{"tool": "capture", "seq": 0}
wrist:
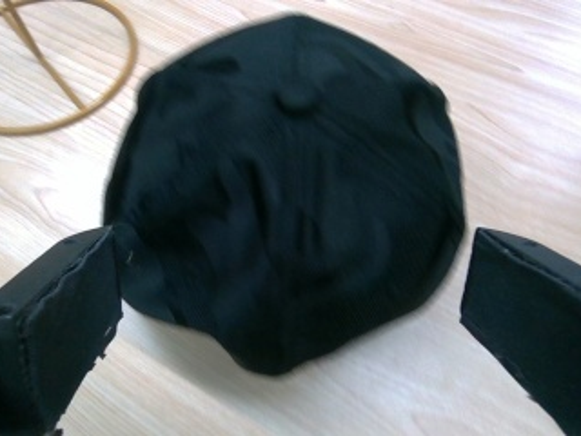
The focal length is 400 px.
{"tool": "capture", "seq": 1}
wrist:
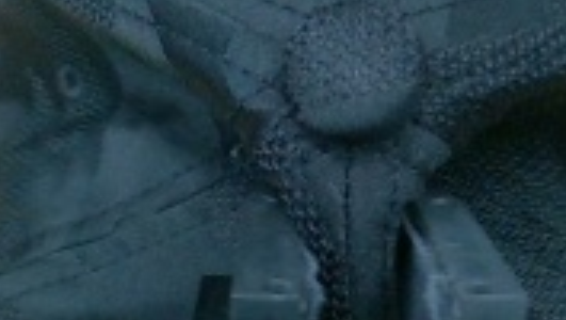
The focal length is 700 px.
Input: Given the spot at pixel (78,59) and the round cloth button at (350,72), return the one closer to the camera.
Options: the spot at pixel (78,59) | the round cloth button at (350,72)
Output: the round cloth button at (350,72)
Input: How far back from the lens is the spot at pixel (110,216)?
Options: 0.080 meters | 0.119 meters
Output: 0.119 meters
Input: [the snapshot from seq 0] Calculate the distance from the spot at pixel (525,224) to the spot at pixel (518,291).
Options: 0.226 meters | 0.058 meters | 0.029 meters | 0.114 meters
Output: 0.226 meters
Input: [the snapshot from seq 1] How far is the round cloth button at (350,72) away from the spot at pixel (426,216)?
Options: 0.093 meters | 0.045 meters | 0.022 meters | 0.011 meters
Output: 0.022 meters
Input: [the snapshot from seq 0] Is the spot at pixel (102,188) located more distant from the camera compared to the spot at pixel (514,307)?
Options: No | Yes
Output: Yes
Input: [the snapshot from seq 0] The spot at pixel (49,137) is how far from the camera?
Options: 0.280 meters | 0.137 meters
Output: 0.280 meters
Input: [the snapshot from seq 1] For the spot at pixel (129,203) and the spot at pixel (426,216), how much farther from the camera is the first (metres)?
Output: 0.027 meters
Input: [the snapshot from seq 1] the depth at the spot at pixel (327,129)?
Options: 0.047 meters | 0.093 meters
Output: 0.093 meters
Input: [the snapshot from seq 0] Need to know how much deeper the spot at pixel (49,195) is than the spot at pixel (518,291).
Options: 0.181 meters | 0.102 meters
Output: 0.181 meters
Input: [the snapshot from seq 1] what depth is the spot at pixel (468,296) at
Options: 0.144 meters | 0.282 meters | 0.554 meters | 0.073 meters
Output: 0.073 meters
